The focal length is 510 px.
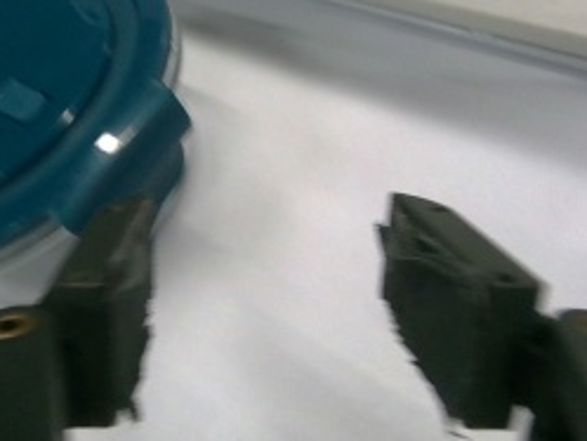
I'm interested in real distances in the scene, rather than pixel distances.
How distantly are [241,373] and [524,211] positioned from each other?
11.0 centimetres

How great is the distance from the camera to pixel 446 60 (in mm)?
221

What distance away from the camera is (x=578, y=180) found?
0.606ft

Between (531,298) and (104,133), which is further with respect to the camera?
(104,133)

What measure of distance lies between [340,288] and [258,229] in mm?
39

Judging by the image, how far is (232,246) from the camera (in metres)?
0.20

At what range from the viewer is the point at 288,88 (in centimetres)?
23.0

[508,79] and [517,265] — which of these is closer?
[517,265]

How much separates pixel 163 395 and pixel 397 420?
77 mm

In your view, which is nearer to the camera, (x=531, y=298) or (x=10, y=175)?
(x=531, y=298)

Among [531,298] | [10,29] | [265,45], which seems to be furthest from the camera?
[265,45]

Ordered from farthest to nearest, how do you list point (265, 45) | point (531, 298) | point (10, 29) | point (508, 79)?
point (265, 45), point (508, 79), point (10, 29), point (531, 298)

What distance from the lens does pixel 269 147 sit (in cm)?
21.6

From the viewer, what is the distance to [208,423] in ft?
0.55

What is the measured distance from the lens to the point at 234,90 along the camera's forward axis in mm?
236

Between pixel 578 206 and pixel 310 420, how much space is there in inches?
4.40

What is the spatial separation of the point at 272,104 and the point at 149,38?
80 mm

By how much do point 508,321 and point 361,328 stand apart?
10.2 cm

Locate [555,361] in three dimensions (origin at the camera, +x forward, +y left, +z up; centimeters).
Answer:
(7.0, -3.3, -1.8)

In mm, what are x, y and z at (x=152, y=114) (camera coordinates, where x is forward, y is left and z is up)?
(142, 41, 31)

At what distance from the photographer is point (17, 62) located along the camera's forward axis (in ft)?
0.54

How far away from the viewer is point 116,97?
0.15 metres

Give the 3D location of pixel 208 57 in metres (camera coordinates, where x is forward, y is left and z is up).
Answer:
(0.250, 0.043, 0.081)
